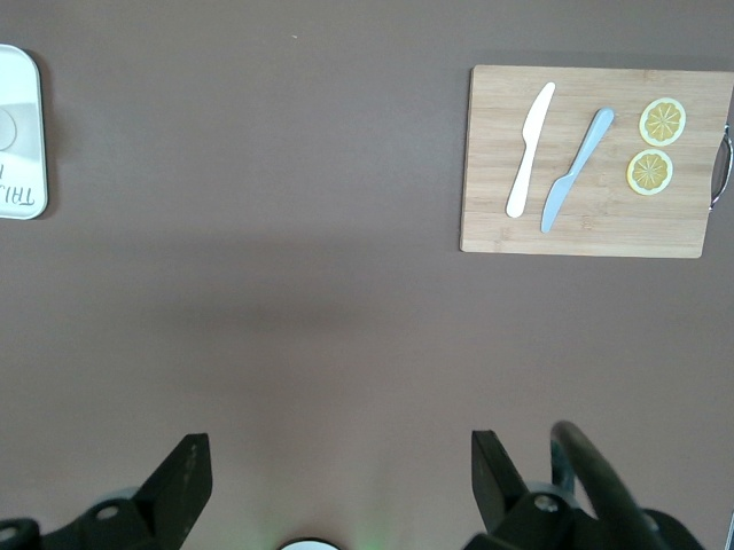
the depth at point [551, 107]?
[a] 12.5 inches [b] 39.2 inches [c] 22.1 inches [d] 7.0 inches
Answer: c
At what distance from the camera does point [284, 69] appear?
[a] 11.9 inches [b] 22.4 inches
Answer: b
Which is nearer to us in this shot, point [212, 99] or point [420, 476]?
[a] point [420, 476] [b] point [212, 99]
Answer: b
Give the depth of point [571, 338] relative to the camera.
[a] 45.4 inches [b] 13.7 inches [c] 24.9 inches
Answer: c
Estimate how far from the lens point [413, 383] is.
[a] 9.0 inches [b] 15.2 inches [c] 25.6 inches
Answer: c
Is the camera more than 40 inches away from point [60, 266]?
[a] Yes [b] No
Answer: b
